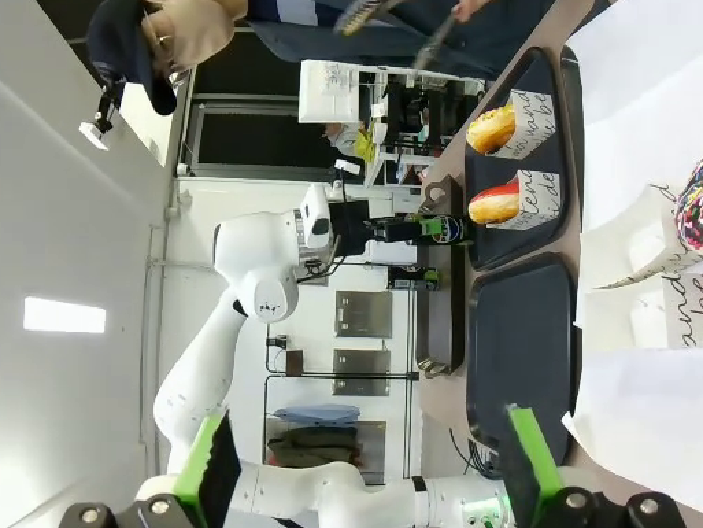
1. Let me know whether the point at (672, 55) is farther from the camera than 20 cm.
Yep.
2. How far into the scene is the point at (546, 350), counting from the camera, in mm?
About 523 mm from the camera.
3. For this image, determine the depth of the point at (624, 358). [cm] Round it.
I'd estimate 37 cm.
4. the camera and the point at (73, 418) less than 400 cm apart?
Yep.
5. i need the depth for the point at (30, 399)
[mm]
Roughly 2194 mm.
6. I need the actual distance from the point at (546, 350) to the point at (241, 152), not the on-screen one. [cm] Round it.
I'd say 395 cm.
